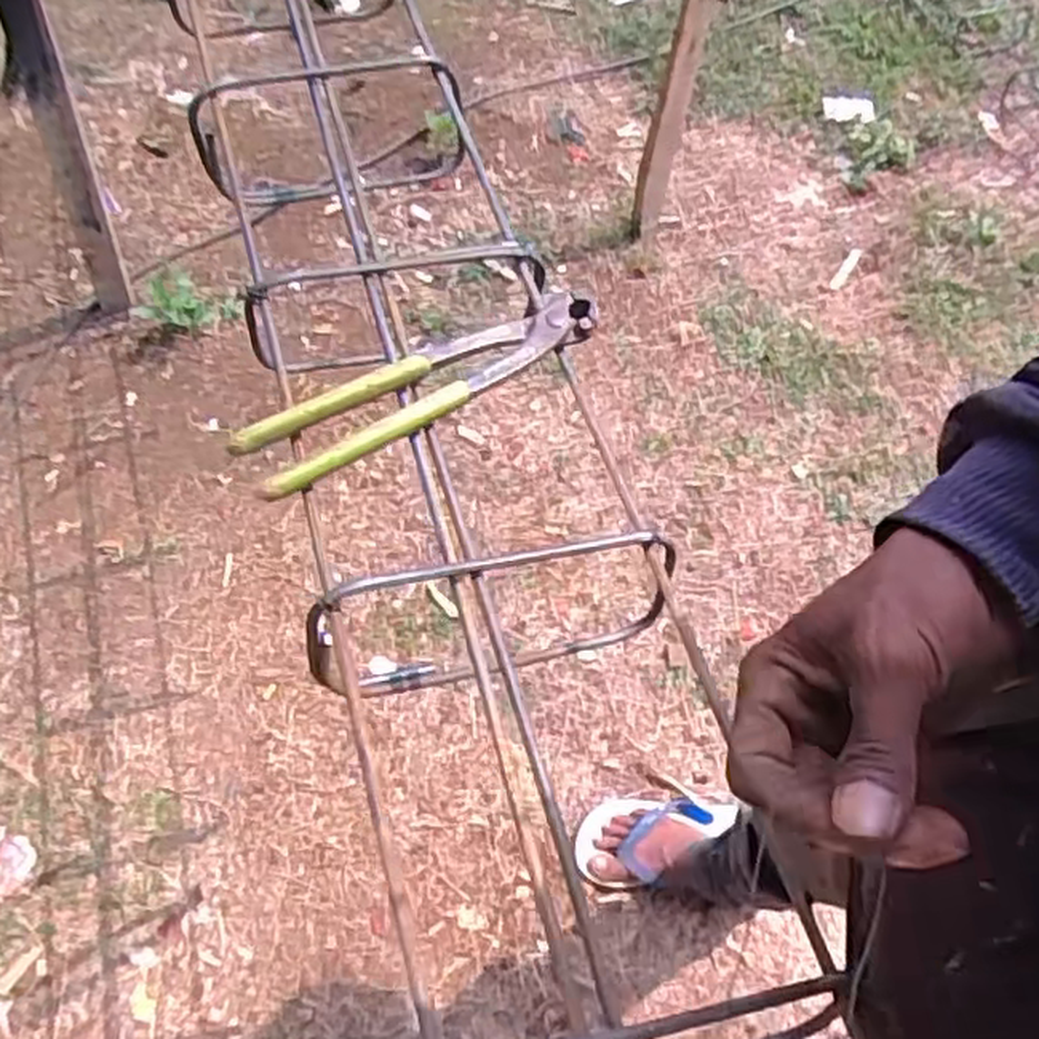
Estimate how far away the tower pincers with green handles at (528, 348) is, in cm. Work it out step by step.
Edge pixels: (232, 454), (586, 297)
Physical span ~ 21.4 cm
Apparent span = sqrt((586 - 232)**2 + (454 - 297)**2) = 387 px
Focal length ~ 950 px
Distance = focal length * physical span / apparent span = 950 * 21.4 / 387 = 52.5 cm
